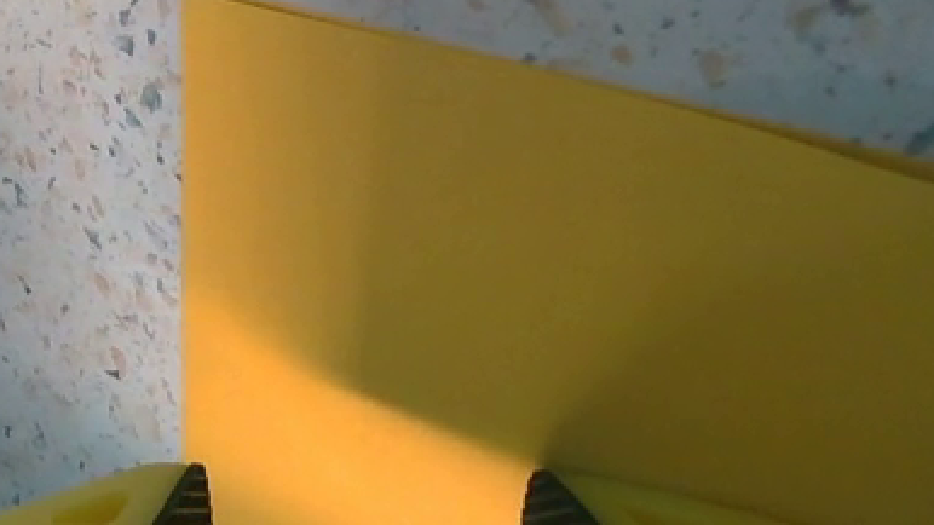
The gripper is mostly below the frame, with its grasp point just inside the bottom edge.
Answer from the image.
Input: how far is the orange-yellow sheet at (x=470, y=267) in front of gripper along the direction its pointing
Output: 0.7 centimetres
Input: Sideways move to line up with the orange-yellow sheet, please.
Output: right by 0.9 centimetres
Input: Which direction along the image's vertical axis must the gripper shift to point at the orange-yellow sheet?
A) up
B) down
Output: A
